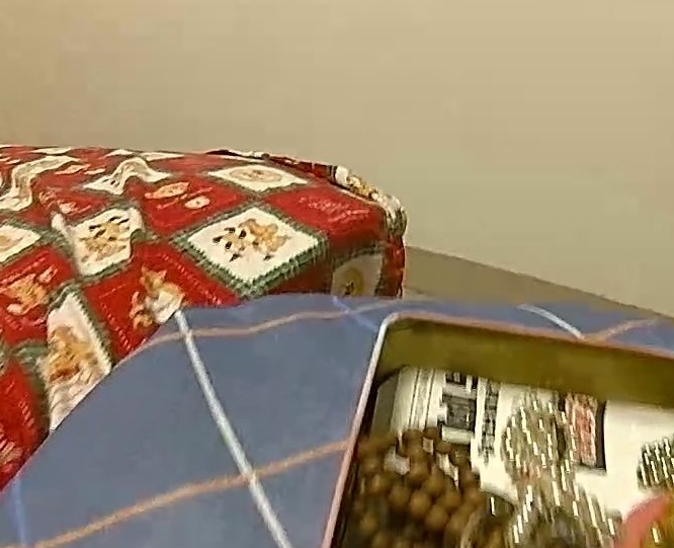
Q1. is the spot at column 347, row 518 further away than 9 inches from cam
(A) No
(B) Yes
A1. A

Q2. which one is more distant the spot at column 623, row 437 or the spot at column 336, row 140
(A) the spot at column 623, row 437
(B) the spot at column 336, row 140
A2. B

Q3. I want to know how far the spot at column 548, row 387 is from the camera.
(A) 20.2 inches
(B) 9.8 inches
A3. B

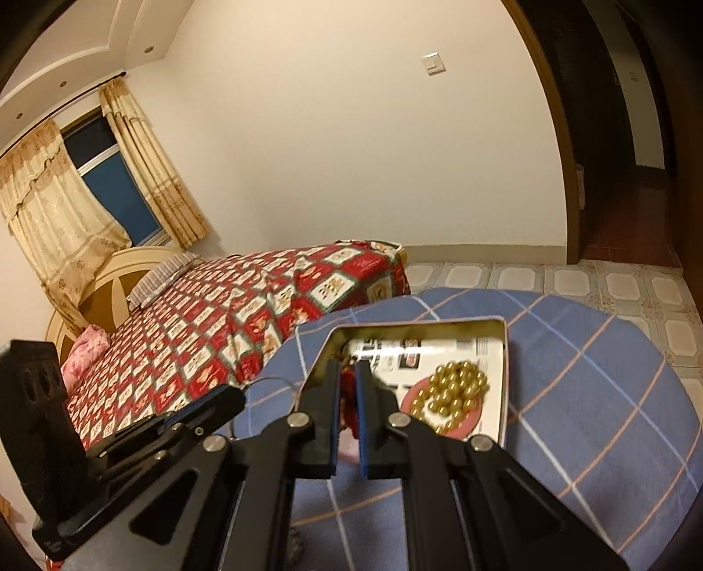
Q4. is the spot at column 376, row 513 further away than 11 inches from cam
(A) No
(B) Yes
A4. A

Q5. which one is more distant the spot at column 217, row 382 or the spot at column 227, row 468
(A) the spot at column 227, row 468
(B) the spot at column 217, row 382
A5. B

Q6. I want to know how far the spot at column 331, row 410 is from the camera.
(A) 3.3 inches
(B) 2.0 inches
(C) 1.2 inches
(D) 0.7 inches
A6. A

